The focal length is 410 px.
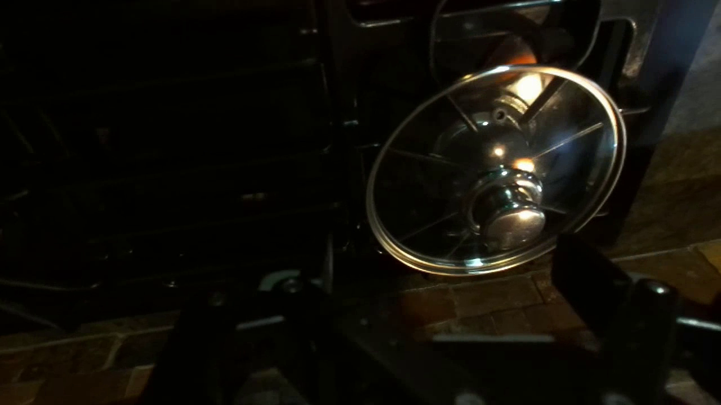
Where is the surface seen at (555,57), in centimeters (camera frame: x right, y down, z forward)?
(13.5, -10.4, 29.1)

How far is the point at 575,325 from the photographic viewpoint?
44.3 cm

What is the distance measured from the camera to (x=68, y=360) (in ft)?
1.552

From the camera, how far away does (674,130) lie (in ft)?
1.289

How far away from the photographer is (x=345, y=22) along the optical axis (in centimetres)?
26.2

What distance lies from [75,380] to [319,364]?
49.6 cm

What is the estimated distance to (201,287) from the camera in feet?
1.301

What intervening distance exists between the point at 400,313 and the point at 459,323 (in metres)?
0.065

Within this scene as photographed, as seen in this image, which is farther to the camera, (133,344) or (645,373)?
(133,344)

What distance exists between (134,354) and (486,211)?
42.9cm

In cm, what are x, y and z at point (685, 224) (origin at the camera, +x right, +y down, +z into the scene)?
(37.5, 2.4, 48.2)

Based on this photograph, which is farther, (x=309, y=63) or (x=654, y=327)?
(x=309, y=63)

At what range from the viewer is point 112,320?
0.484 metres

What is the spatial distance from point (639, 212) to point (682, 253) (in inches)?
3.61

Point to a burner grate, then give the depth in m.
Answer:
(638, 107), 0.297 m

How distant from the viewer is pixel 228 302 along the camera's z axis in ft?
0.347

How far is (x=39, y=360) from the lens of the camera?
1.555 ft

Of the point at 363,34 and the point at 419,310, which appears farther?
the point at 419,310
